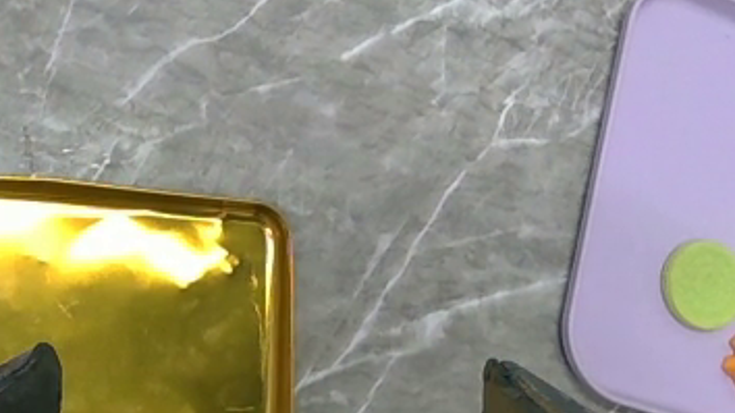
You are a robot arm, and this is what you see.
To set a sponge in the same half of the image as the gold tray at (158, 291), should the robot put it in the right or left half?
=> Left.
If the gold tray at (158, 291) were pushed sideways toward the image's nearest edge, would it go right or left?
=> Left.
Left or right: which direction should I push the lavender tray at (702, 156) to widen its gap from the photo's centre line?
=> Right.
